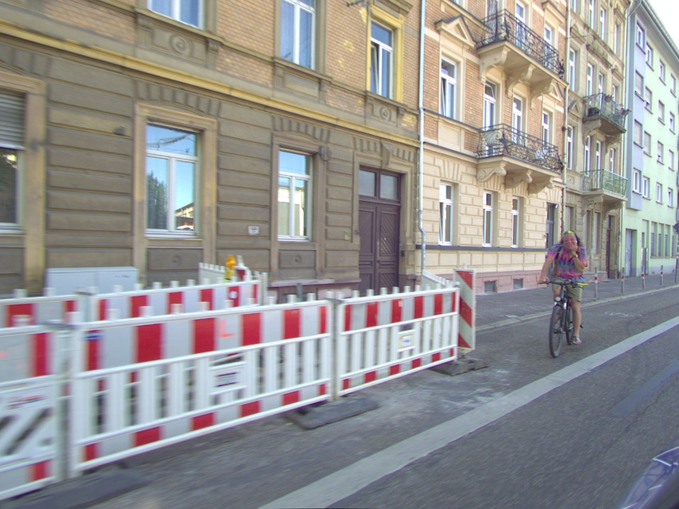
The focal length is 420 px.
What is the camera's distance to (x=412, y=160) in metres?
11.3

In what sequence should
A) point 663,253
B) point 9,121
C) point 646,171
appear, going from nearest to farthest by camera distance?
point 9,121 → point 646,171 → point 663,253

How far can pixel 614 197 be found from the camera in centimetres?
2164

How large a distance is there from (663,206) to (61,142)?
35.5 meters

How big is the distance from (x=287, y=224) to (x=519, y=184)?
9985 mm

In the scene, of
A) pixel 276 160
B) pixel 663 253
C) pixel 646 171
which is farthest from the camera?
pixel 663 253

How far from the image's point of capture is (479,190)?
533 inches

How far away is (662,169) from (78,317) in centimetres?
3614

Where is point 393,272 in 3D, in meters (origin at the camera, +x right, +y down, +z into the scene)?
(1.44, 0.47, 11.34)

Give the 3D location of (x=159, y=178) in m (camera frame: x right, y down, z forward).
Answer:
(-3.29, -1.33, 7.59)

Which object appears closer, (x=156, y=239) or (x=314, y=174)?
(x=156, y=239)

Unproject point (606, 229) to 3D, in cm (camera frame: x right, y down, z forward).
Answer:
(1365, -125, 2194)

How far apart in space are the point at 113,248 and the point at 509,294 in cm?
1155

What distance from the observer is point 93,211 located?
627 centimetres

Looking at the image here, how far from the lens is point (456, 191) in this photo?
13.0 metres

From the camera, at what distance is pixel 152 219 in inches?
300

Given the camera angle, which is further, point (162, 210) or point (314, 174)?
point (314, 174)

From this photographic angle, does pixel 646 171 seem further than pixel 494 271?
Yes

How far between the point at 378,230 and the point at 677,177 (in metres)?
33.5

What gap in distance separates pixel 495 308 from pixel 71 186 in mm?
9150

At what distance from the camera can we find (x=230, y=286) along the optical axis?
16.3 feet

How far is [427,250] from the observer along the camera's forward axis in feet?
38.8

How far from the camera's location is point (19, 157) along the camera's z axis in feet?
19.2
